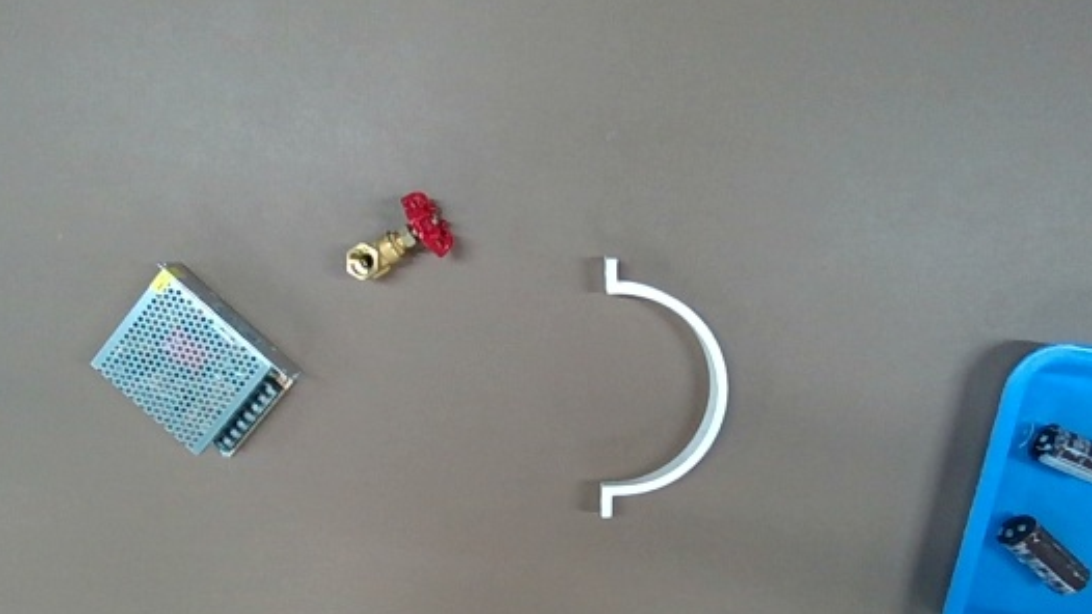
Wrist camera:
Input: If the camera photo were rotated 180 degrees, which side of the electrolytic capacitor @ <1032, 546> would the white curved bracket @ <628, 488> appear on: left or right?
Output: Right
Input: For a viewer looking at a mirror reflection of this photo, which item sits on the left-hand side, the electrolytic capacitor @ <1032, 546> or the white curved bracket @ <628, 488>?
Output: The electrolytic capacitor
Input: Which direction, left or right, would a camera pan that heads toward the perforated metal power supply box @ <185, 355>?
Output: Left
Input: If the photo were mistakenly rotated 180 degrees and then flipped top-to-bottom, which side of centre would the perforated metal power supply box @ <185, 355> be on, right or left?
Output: Right
